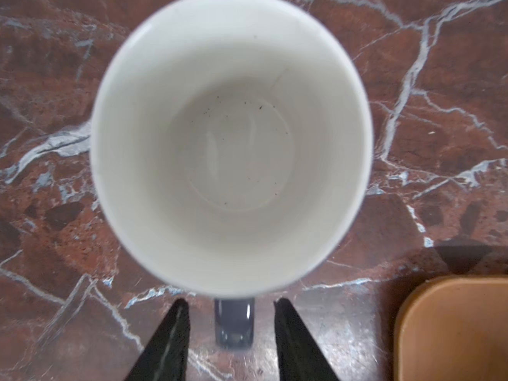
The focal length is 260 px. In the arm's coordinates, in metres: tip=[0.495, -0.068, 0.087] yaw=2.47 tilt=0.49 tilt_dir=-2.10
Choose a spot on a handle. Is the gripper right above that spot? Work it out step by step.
Handle: pixel (239, 327)
Where the gripper would land: (229, 315)
Error right in the image ≈ 0.004 m
Error up in the image ≈ -0.005 m
Image right, in the arm's axes = (cos(yaw), sin(yaw)) = (cos(2.47), sin(2.47)) = (-0.783, 0.622)
Image up, in the arm's axes = (-sin(yaw), cos(yaw)) = (-0.622, -0.783)
Move = error right × image right + error up × image up = 0.004 × (-0.783, 0.622) + (-0.005) × (-0.622, -0.783) = (0.000, 0.006) m
Target = tip + move = (0.495, -0.068) + (0.000, 0.006) = (0.495, -0.062) m
Distance to move = √(0.000² + 0.006²) = 0.006 m
Lined up (within 0.02 m)? 0.006 < 0.02, so yes
